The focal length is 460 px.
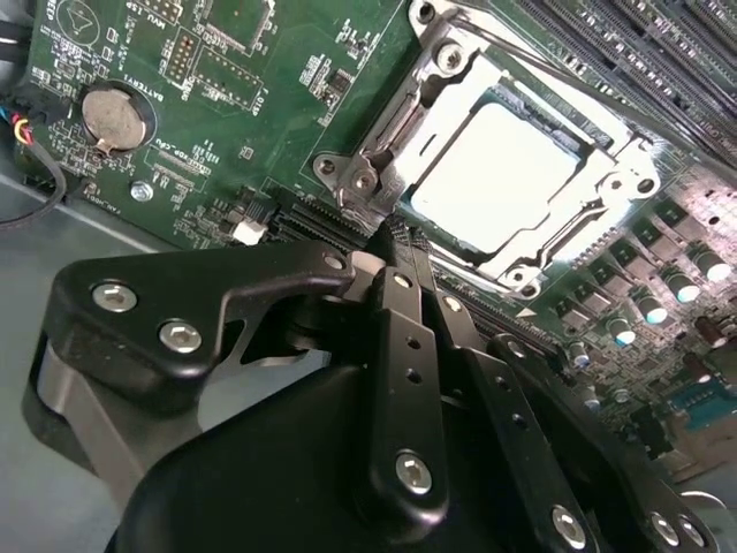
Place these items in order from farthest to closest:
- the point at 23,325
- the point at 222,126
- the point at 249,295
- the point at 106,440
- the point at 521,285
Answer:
the point at 521,285 → the point at 222,126 → the point at 23,325 → the point at 249,295 → the point at 106,440

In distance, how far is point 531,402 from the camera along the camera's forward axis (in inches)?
4.12

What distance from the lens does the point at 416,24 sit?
12.9cm

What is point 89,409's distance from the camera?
2.67 inches

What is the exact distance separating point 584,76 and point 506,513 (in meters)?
0.124

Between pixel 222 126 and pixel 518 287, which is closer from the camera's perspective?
pixel 222 126

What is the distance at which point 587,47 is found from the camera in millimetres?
130

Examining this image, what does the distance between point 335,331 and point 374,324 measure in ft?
0.056

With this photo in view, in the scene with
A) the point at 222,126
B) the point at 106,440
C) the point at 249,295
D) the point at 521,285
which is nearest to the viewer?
the point at 106,440

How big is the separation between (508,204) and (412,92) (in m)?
0.049

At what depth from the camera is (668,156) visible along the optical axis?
149 mm

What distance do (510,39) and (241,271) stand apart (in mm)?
102

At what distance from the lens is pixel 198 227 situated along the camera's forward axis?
6.89 inches

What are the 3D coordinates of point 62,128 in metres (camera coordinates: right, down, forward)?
(-0.104, -0.050, 0.155)

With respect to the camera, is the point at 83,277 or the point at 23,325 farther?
the point at 23,325

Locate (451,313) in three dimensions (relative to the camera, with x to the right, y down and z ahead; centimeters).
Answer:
(2.2, 1.0, 11.8)

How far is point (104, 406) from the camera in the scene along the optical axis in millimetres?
66

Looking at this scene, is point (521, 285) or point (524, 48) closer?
point (524, 48)

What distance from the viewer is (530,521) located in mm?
63

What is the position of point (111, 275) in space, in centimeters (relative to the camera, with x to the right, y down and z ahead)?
(-4.1, 0.0, 7.4)

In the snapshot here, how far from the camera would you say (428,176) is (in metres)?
0.150

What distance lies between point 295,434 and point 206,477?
1.5 centimetres
